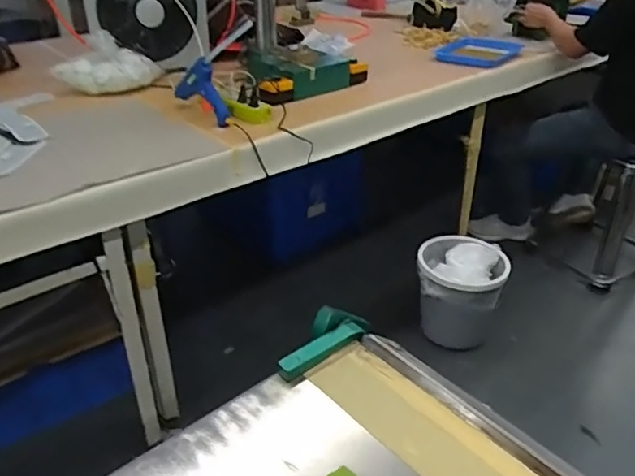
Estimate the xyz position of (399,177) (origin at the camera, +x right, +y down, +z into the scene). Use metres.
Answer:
(0.337, -0.248, 2.312)

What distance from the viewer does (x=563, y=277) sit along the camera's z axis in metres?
2.02

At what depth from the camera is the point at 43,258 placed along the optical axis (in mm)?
1061

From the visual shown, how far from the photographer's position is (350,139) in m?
1.46

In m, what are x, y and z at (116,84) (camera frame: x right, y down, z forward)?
(-0.522, -0.400, 1.468)

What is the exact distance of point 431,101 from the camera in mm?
1566

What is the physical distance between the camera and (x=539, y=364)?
1.77m

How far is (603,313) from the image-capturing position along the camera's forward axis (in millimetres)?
2044

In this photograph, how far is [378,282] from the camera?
2.01 meters

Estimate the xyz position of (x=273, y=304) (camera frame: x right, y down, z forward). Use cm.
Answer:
(-14.2, 21.2, 181.0)

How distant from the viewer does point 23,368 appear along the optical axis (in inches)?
55.95

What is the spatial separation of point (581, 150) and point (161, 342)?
1718mm

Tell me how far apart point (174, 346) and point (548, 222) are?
1.64m

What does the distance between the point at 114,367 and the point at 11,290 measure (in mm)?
559

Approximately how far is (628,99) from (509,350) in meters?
0.97

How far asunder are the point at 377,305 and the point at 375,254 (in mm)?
176

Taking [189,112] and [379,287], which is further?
[379,287]

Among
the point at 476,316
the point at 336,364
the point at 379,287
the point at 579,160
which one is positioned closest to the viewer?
the point at 336,364

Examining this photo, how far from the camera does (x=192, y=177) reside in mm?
1153

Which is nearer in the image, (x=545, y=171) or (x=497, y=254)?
(x=497, y=254)

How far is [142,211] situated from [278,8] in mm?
808

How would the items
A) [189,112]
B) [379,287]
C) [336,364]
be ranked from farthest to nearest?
[379,287] → [189,112] → [336,364]
